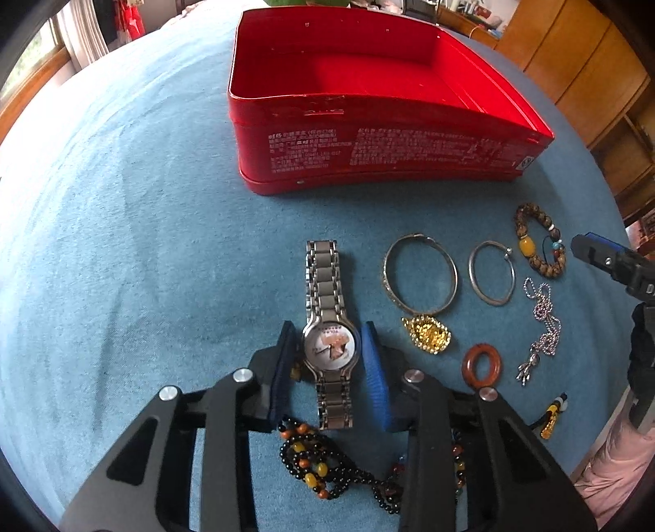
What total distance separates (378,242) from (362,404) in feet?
0.29

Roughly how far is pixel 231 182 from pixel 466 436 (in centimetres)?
16.8

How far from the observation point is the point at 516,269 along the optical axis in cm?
14.8

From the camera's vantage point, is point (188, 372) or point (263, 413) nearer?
point (263, 413)

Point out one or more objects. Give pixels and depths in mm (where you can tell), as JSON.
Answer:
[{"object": "silver wristwatch", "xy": [330, 348], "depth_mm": 109}, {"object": "red ring", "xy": [481, 365]}, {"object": "silver chain", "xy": [544, 309]}, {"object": "black bead necklace", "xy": [328, 471]}, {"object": "empty red tin box", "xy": [369, 135]}, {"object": "gold pendant", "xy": [428, 334], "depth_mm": 124}]

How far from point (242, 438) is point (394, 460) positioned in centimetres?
9.3

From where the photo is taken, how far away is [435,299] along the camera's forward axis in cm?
13.2

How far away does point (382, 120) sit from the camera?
10.3cm

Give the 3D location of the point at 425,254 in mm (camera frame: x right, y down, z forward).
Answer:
(57, -8, 140)

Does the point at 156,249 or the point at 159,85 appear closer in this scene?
the point at 156,249

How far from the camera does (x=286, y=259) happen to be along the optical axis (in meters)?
0.13

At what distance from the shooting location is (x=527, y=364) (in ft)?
0.41

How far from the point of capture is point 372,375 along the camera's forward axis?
8.9 cm

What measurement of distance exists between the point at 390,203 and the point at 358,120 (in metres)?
0.06

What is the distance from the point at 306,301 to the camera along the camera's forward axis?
0.12 meters

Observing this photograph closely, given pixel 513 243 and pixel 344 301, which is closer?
pixel 344 301

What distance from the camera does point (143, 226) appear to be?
12.2 centimetres

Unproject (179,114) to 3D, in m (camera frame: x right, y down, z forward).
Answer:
(-0.127, -0.131, 0.156)
